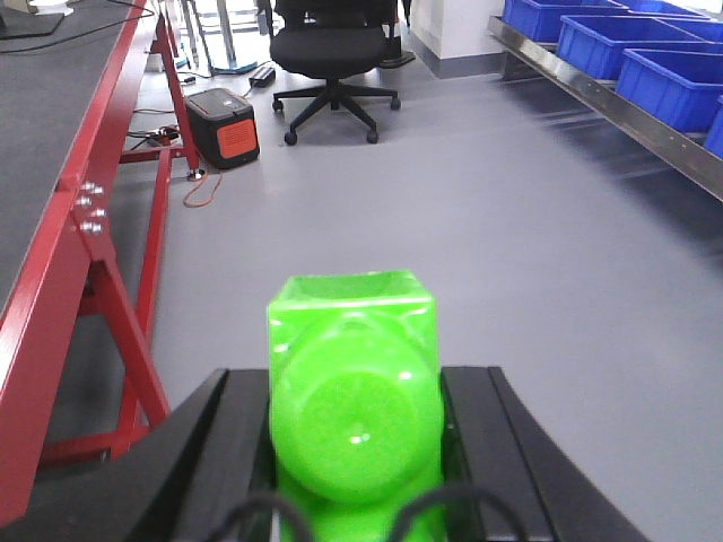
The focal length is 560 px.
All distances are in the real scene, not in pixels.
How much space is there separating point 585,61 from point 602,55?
0.313ft

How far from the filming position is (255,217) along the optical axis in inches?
82.36

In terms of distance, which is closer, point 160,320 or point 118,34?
point 118,34

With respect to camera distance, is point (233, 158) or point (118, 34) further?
point (233, 158)

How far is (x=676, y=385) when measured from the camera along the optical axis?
146.0 centimetres

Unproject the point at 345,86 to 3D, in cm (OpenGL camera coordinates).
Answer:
(-0.6, 76.7, -266.1)

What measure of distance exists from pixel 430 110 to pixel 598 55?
0.846m

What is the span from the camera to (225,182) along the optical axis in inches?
90.16

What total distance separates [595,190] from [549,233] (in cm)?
36.9

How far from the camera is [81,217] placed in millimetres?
810

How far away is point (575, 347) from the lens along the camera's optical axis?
5.139ft

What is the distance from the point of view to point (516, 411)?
0.095 m

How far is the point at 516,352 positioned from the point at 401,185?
912 millimetres

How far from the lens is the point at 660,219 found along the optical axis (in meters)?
2.024

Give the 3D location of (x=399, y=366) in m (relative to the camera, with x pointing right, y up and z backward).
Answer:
(0.009, -0.020, -0.093)

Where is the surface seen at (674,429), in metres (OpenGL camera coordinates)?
(0.799, -0.445, -1.360)

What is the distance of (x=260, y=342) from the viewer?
1.596m

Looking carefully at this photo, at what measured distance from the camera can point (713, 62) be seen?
197.5 centimetres

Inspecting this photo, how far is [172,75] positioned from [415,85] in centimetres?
141.2

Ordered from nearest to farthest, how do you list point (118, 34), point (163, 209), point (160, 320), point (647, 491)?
point (647, 491)
point (118, 34)
point (160, 320)
point (163, 209)

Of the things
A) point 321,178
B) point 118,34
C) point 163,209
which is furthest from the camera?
point 321,178

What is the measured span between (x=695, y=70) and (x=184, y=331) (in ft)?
6.386

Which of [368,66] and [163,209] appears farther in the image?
[368,66]
